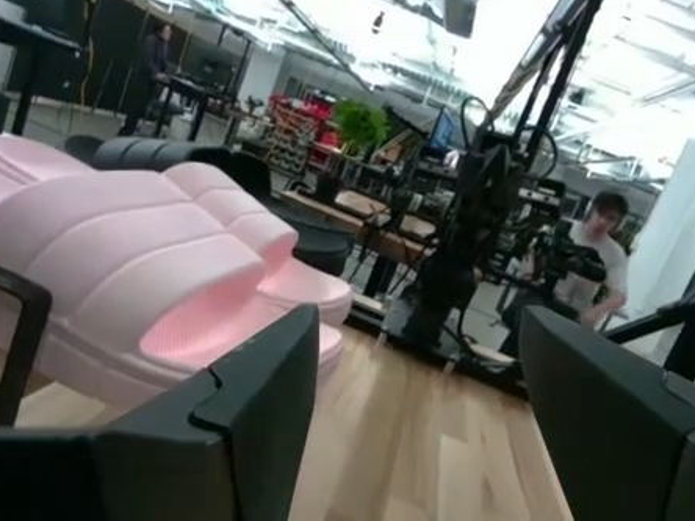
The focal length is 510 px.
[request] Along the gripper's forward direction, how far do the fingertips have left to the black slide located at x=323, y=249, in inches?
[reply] approx. 10.4 inches
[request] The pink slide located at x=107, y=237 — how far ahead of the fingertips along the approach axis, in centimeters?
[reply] approx. 7.7 centimeters
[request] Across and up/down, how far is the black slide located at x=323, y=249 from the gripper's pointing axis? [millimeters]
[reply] left 57 millimeters / down 80 millimeters
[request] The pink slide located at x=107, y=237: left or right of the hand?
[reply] left
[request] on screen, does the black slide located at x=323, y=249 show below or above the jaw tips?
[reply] above
